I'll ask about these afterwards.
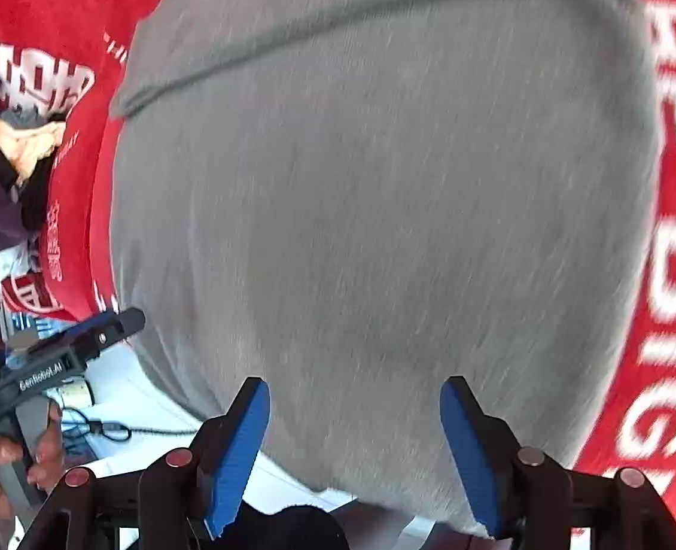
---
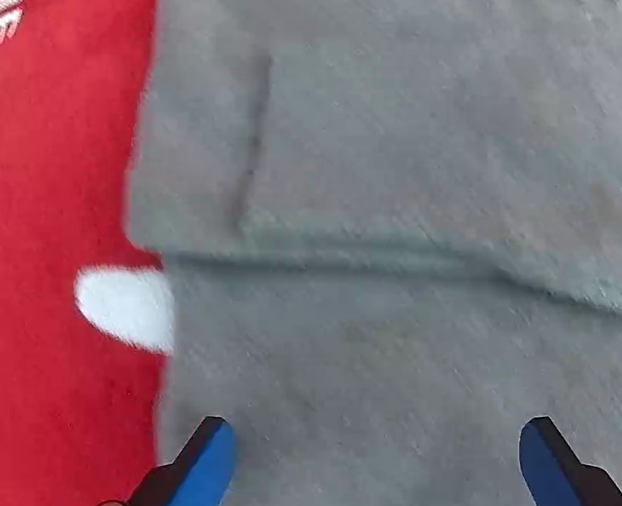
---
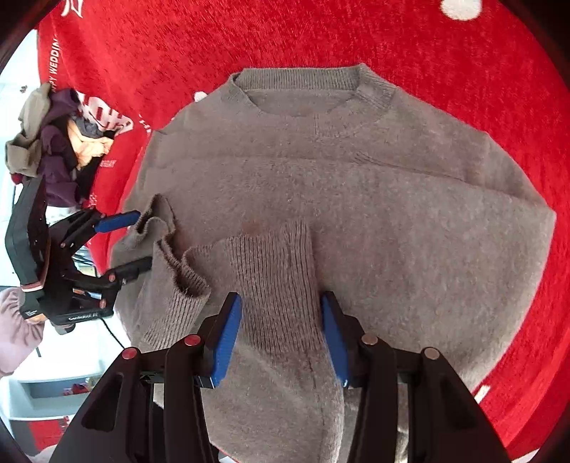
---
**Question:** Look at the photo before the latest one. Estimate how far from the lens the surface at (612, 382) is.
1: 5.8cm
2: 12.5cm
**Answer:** 2

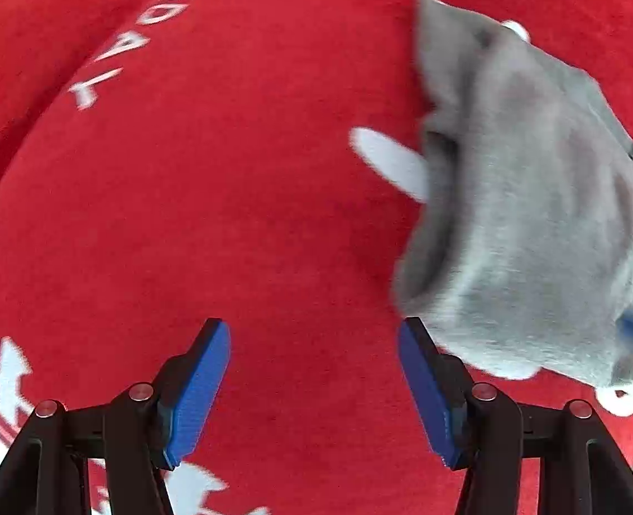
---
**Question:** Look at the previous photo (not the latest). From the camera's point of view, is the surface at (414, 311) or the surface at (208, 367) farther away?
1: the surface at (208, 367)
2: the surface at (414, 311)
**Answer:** 2

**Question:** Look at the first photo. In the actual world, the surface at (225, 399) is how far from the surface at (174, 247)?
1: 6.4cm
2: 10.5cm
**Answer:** 2

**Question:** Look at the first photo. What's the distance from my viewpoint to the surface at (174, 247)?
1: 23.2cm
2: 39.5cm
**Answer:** 1

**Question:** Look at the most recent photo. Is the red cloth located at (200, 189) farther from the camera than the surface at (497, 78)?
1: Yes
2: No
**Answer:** 2

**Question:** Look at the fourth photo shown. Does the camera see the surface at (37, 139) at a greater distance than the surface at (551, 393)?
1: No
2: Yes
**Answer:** 1

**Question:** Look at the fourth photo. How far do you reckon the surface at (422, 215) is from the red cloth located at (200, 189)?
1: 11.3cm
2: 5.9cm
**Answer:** 1

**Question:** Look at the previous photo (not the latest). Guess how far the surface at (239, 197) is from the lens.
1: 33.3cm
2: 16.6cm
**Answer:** 2

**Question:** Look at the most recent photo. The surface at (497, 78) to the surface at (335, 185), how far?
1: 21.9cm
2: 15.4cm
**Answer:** 2

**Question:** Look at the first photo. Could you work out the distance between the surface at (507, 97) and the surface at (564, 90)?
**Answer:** 2.0cm

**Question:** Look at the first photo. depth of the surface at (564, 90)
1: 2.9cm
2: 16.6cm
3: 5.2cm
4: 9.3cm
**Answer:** 4

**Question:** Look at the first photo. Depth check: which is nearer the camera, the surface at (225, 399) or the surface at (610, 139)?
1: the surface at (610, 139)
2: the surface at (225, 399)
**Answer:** 1

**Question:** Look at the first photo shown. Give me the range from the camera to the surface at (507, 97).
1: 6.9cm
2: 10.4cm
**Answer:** 2

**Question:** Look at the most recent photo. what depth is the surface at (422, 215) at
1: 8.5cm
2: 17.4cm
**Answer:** 2

